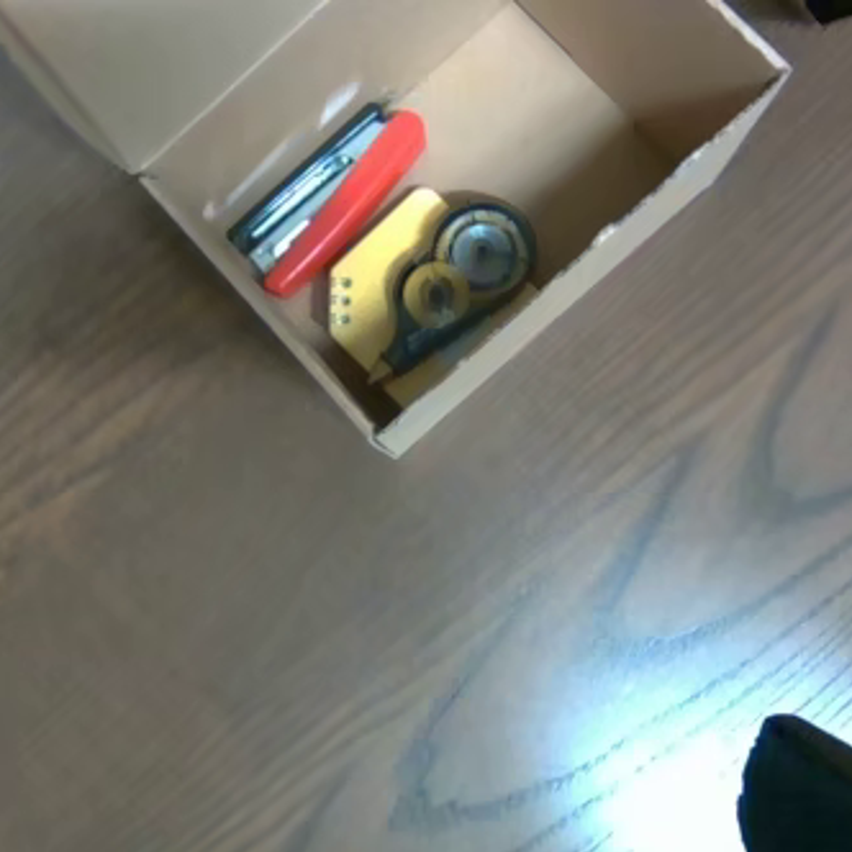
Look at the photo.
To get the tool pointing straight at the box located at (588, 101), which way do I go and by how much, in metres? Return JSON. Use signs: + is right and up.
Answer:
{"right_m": 0.109, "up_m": 0.054}
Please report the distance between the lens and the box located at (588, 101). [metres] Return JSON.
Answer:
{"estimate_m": 0.385}
